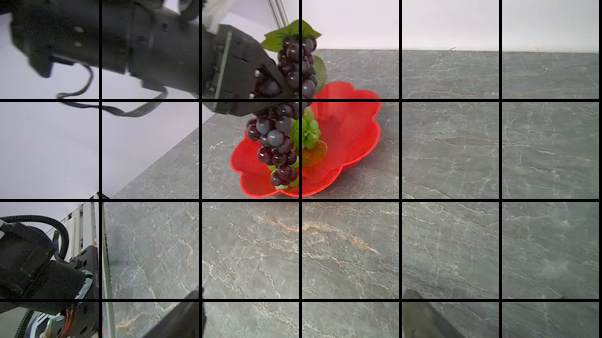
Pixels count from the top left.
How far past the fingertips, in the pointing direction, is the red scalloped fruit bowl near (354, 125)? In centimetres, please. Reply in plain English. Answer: Only counting the approach direction, the red scalloped fruit bowl near (354, 125) is forward of the fingertip plane by 31.3 cm.
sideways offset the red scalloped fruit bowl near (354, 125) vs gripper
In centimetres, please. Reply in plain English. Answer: Measured left/right from the fingertips, the red scalloped fruit bowl near (354, 125) sits 9.1 cm right.
